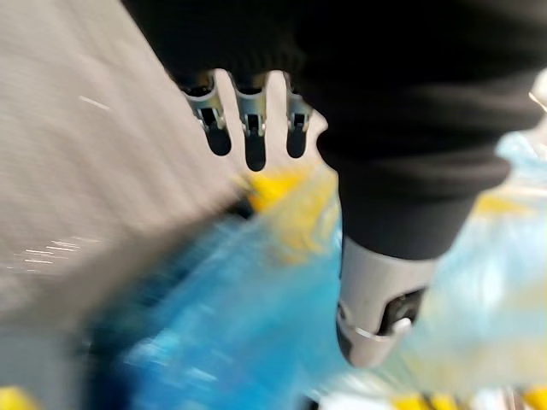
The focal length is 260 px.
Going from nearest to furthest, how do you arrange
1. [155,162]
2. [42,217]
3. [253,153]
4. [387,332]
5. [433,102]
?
[433,102] → [387,332] → [253,153] → [42,217] → [155,162]

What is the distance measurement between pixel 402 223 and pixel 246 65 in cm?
5.4

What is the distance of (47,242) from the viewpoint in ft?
1.461

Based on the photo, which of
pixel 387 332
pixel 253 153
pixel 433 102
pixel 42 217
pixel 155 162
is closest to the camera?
pixel 433 102

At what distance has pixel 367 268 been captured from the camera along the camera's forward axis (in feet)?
0.352

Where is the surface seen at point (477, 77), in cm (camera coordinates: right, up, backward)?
(3.2, 2.2, -4.2)

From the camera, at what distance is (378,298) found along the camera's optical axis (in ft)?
0.370

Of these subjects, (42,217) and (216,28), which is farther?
(42,217)

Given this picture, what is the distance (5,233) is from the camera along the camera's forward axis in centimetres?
40.3

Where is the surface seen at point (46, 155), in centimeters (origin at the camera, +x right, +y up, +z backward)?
(-43.3, 10.1, -47.3)

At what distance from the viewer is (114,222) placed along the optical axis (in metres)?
0.545

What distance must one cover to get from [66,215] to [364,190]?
58.8 cm

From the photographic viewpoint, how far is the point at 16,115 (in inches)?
17.67

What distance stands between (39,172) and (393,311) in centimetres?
60.2

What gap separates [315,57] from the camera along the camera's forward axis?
5.2 cm

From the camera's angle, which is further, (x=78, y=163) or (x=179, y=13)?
(x=78, y=163)

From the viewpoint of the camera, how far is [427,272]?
0.334 feet

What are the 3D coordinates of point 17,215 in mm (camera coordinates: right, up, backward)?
(-436, -8, -421)

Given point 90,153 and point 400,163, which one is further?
point 90,153

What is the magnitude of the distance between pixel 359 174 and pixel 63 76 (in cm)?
71.3

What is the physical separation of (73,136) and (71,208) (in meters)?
0.150

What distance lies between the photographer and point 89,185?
0.519 metres

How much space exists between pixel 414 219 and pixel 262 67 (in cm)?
5.1
